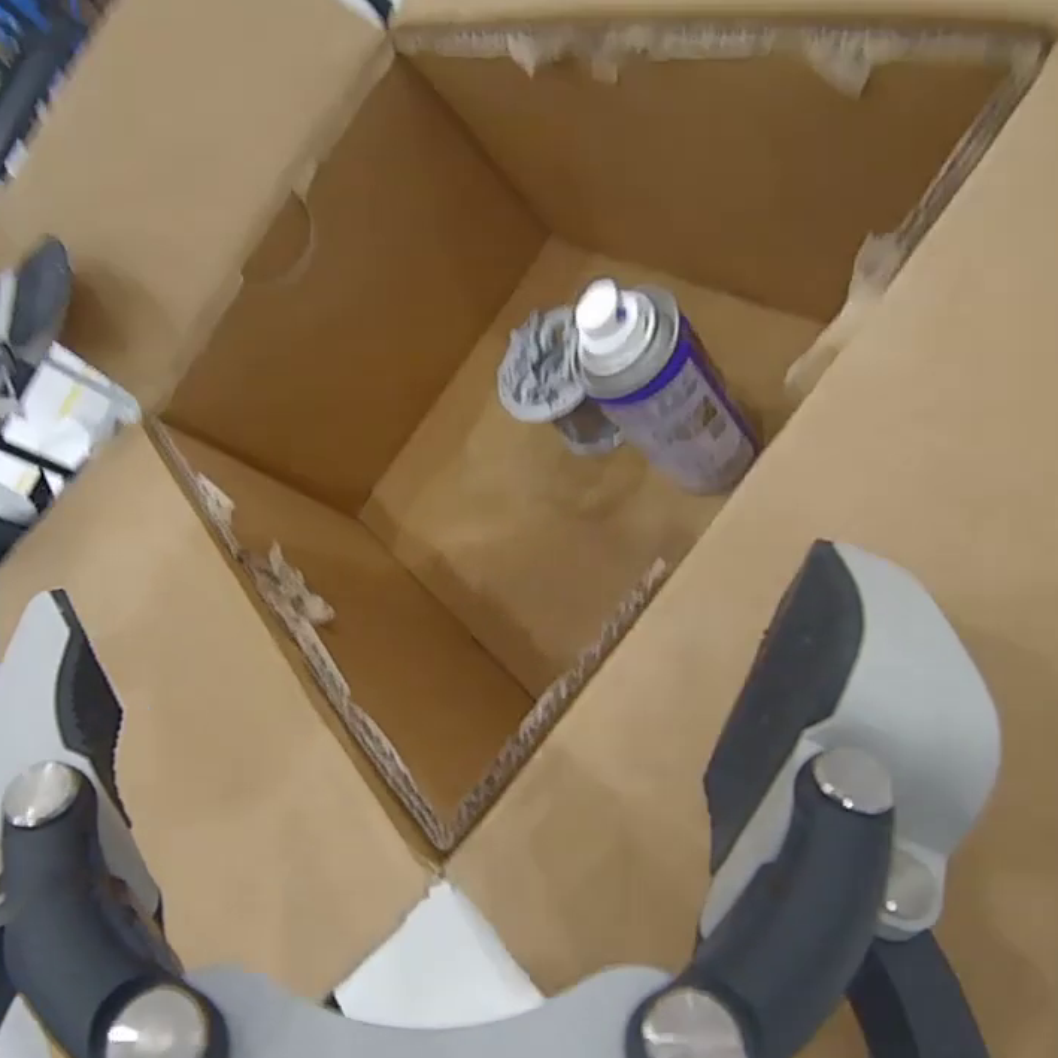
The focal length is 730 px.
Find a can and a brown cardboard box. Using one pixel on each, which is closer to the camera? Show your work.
Can: pixel (651, 373), depth ≈ 25.4 cm
Brown cardboard box: pixel (730, 2), depth ≈ 20.1 cm
Depths: 20.1 < 25.4
Answer: brown cardboard box
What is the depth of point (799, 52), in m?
0.188
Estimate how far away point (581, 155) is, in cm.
32.3
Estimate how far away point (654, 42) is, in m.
0.222
